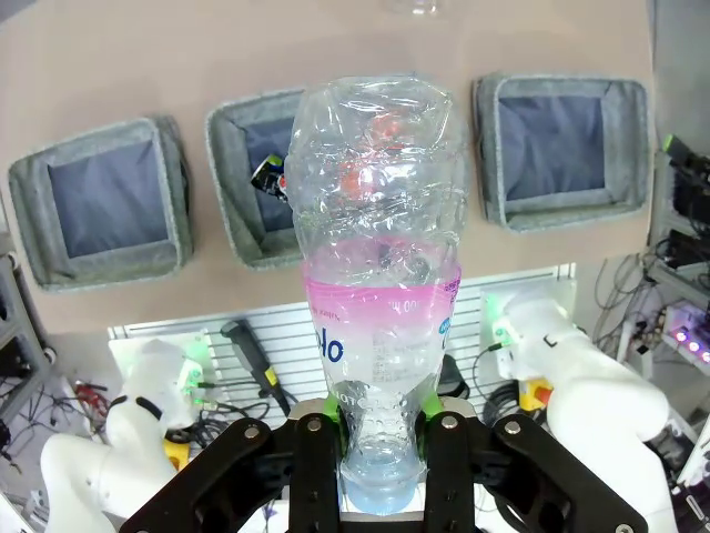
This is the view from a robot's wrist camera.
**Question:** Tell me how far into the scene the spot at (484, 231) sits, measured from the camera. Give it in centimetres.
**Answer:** Somewhere near 62.1 cm.

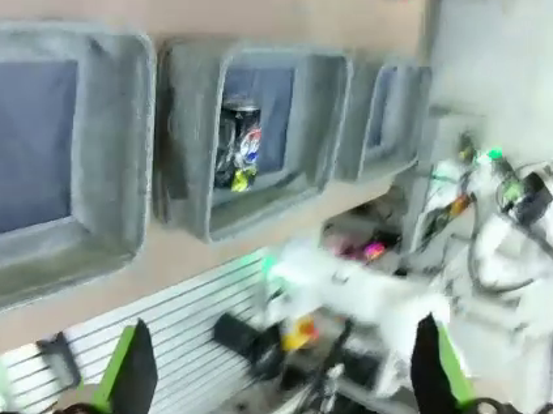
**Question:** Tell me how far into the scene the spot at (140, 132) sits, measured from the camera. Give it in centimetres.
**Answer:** Somewhere near 41.1 cm.

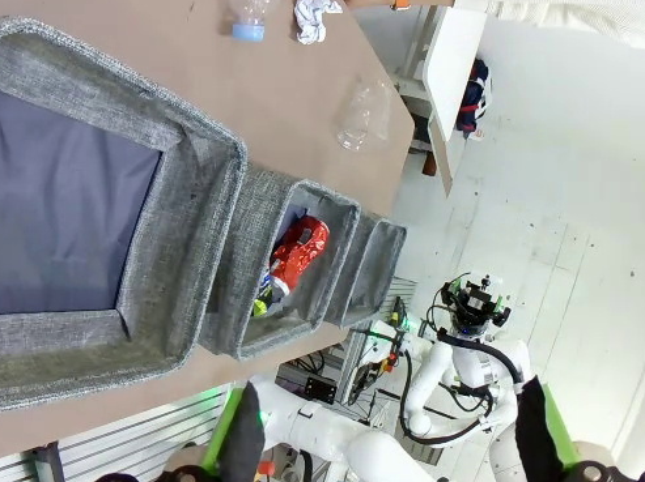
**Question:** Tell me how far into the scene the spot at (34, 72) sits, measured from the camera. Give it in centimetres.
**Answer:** Somewhere near 26.9 cm.

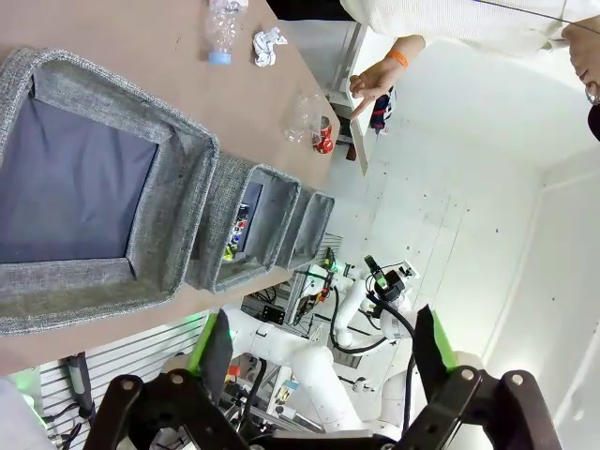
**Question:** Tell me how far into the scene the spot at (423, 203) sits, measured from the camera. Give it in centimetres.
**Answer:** Somewhere near 373.6 cm.

